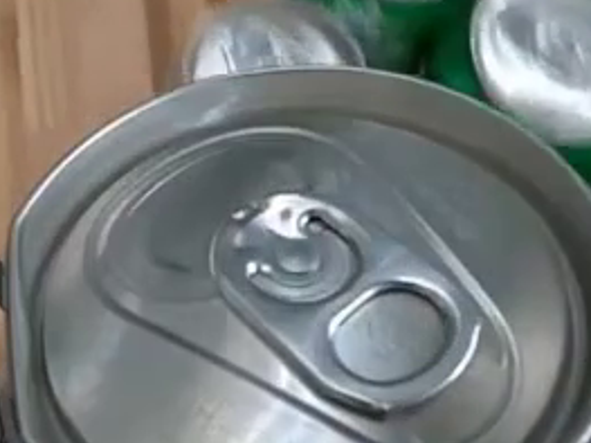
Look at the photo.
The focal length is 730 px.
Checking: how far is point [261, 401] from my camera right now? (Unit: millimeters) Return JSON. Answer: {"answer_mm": 63}
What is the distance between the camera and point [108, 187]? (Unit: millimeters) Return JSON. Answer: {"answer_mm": 76}
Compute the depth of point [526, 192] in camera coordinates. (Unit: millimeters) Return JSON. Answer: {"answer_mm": 78}
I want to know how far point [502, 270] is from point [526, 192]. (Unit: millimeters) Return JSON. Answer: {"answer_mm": 11}
